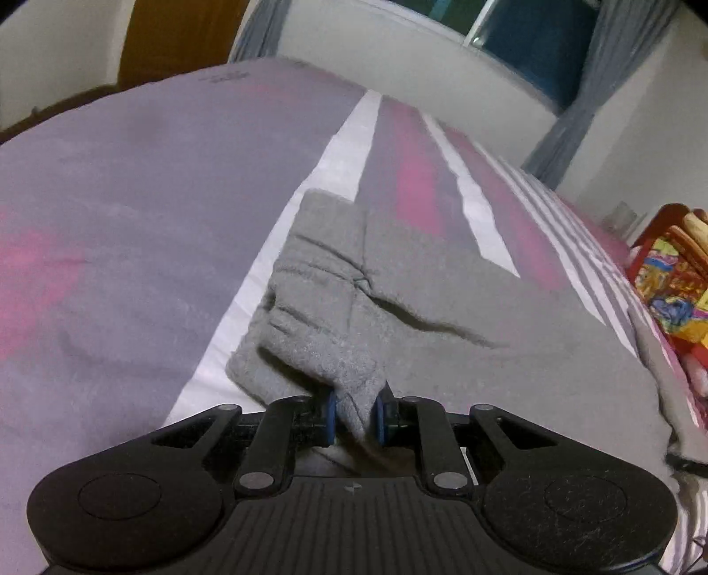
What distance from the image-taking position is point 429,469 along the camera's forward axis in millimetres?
65

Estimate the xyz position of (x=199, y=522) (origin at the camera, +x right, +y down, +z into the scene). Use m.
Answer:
(-0.028, 0.038, 0.044)

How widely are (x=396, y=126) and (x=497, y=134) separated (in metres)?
1.395

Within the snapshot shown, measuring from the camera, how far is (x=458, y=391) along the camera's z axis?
165mm

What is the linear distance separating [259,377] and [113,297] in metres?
0.086

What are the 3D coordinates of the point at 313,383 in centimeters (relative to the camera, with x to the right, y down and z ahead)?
(-1.8, 3.2, 13.2)

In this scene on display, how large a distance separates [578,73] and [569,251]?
1808 millimetres

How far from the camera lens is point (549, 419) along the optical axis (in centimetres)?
17.8

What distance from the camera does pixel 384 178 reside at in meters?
0.361

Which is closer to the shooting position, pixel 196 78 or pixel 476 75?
pixel 196 78

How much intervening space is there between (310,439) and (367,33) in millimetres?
1870

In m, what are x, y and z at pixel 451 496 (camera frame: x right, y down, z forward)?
(0.019, 0.039, 0.057)

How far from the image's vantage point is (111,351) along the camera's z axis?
0.115m

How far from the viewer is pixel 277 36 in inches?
48.27

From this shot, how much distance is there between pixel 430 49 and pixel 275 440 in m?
1.911

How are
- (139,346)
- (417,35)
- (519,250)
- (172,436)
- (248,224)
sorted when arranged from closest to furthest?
(172,436) < (139,346) < (248,224) < (519,250) < (417,35)

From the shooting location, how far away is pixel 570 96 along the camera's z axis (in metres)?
1.419

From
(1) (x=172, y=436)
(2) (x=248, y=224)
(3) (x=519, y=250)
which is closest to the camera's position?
(1) (x=172, y=436)

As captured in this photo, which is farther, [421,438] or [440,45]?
[440,45]

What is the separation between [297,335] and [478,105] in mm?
1927

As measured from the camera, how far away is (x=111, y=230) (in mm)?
153

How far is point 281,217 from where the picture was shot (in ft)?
0.747

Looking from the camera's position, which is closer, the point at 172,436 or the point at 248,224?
the point at 172,436
